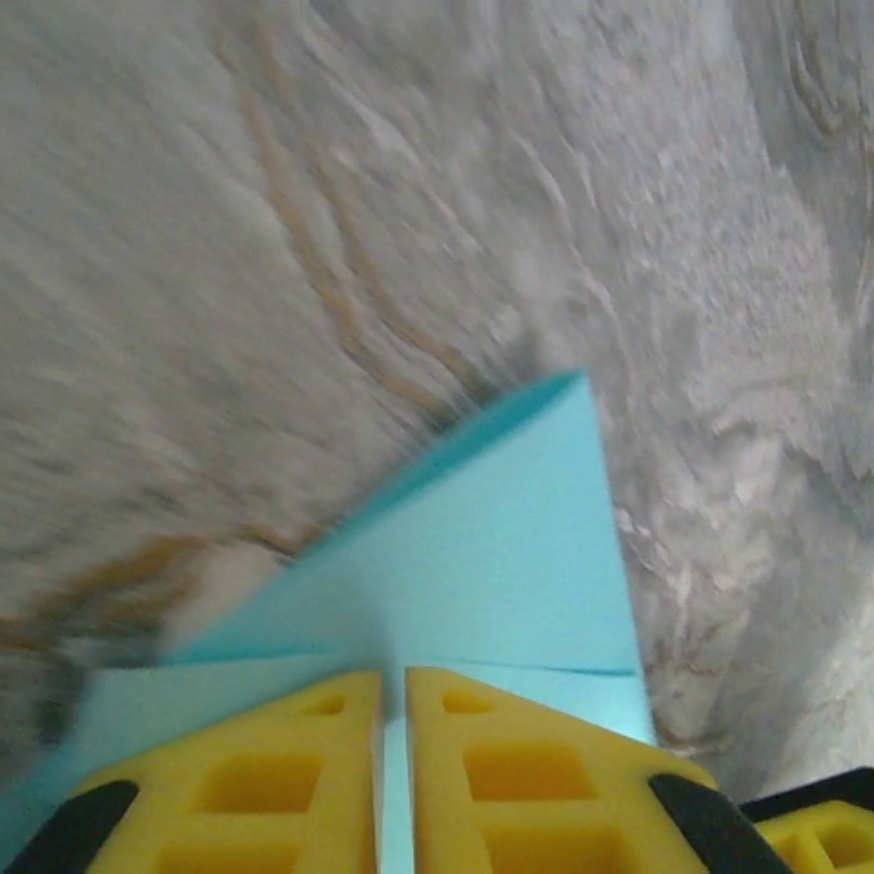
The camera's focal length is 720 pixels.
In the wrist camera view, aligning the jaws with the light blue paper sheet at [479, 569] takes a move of 1.3 centimetres right and 1.0 centimetres up.
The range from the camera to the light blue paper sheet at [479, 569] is 10.3 centimetres.
